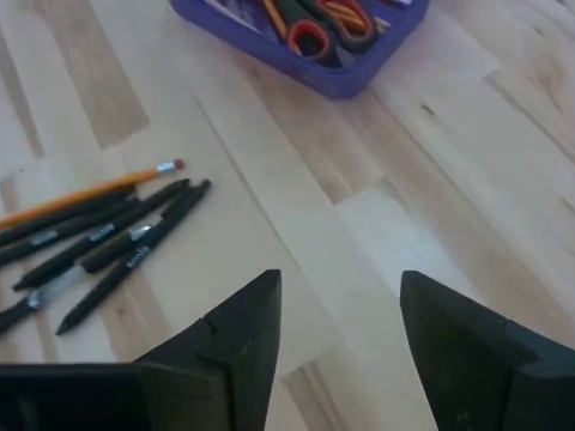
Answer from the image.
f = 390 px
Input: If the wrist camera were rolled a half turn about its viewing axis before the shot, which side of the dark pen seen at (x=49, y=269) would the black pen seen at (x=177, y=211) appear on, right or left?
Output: left
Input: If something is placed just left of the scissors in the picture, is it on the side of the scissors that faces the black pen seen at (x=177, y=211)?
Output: yes
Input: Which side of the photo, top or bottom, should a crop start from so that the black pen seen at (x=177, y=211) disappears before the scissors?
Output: bottom
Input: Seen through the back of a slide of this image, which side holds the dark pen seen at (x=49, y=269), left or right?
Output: right
